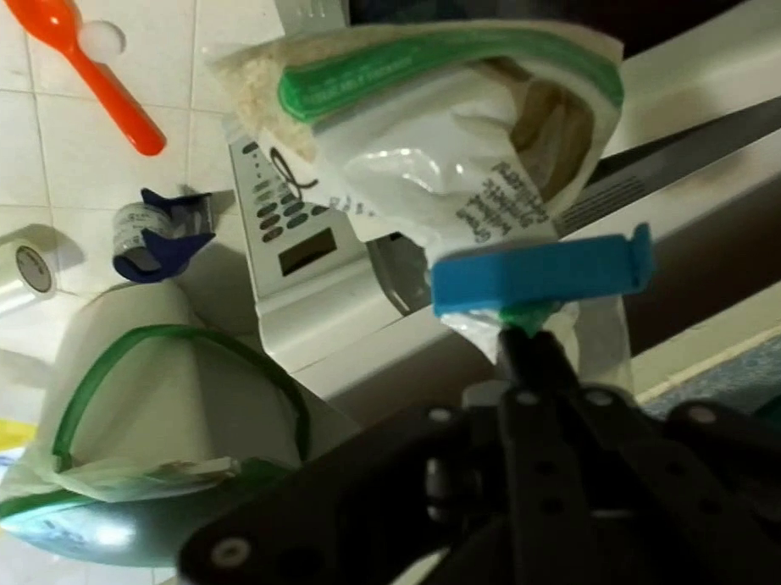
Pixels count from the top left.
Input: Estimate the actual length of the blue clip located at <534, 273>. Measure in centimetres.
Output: It measures roughly 5.4 cm.
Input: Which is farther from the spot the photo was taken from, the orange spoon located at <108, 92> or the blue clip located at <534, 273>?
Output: It's the orange spoon.
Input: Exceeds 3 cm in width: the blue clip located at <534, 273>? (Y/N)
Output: N
